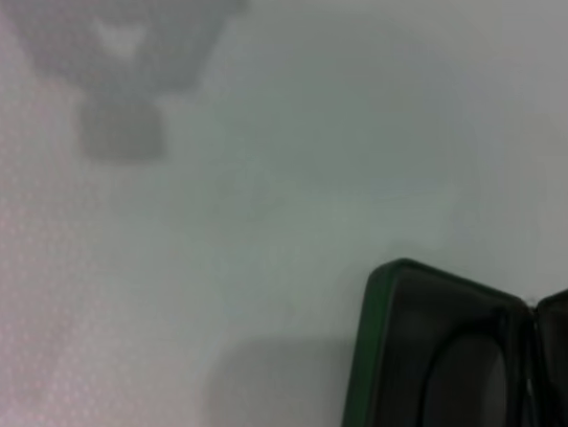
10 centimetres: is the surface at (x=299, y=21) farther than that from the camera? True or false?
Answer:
True
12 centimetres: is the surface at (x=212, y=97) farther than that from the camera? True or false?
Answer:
True
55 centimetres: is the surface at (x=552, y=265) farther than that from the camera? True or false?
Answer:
False
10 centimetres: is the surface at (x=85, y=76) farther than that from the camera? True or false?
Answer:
True
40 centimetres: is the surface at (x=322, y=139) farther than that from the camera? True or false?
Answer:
False
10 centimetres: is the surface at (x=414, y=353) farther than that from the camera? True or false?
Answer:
True
